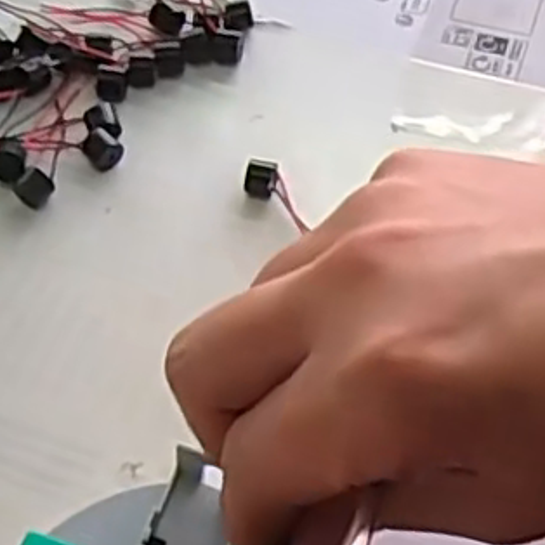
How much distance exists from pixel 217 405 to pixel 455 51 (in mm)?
218

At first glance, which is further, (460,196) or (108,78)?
(108,78)

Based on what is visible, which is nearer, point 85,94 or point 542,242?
point 542,242

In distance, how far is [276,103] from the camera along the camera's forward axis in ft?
1.225

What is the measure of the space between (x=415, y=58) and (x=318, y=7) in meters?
0.044

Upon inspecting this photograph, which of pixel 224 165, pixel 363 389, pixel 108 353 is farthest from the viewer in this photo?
pixel 224 165

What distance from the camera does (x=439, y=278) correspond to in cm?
19.5

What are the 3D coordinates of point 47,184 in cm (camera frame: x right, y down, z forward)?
(-7.5, -2.9, 33.9)

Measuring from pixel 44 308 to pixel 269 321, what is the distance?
134 mm

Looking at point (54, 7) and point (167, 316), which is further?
point (54, 7)

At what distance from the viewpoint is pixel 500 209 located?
0.688 ft

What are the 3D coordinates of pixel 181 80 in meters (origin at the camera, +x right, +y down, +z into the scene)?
(-0.034, -0.070, 0.377)

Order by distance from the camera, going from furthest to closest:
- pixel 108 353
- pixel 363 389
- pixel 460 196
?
pixel 108 353 → pixel 460 196 → pixel 363 389

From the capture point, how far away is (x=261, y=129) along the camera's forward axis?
1.204 ft

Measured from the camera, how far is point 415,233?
0.201 meters

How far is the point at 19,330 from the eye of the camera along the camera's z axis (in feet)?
1.044

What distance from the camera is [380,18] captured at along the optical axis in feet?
1.322

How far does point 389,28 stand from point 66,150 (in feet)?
0.443

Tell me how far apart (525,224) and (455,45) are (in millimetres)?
204

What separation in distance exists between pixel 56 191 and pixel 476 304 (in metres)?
0.192

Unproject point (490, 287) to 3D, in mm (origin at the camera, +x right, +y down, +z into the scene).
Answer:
(40, 3, 194)

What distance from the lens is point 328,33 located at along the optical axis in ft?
1.295

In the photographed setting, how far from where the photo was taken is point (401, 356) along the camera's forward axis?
7.34 inches
